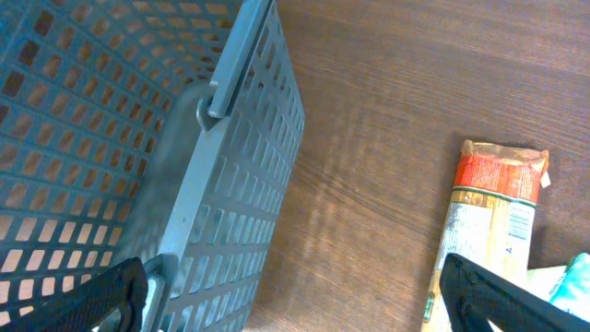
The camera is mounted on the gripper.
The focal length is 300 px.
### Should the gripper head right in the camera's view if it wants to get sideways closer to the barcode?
Yes

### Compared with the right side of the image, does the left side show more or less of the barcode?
Less

